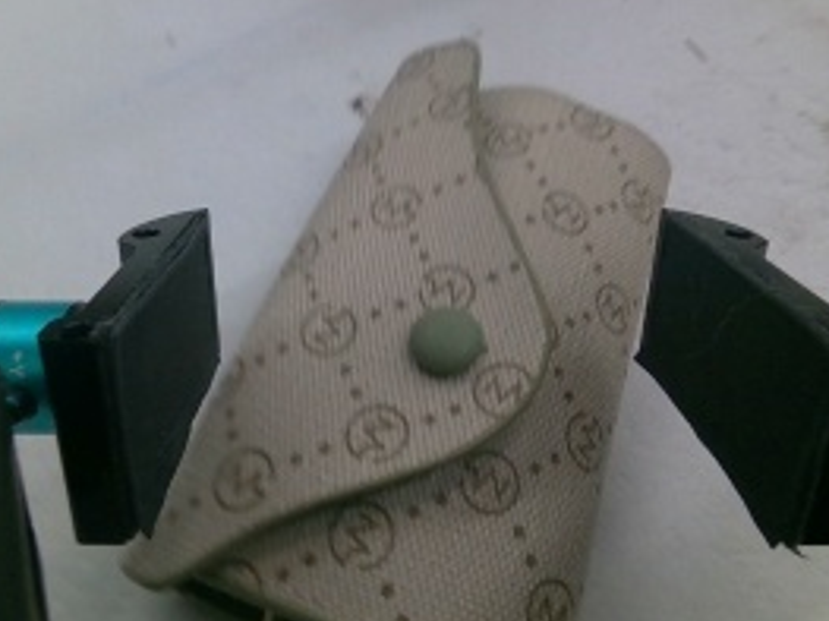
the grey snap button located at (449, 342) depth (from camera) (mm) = 99
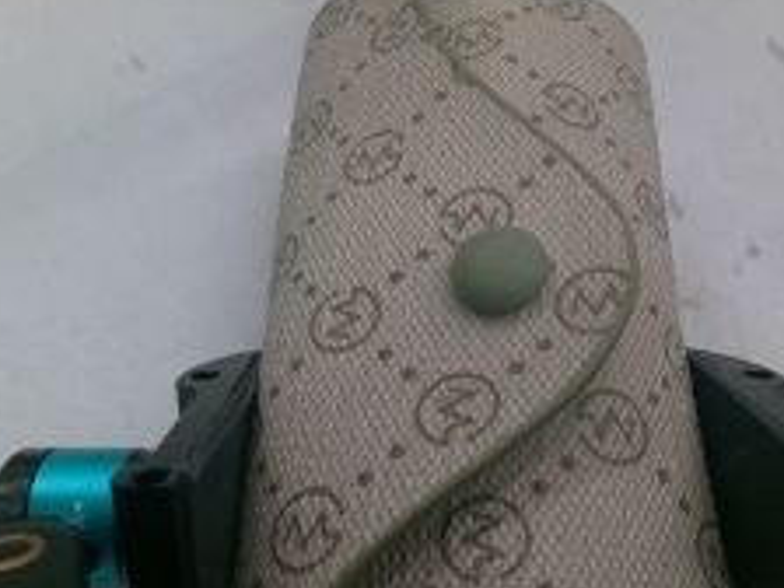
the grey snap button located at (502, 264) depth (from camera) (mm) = 85
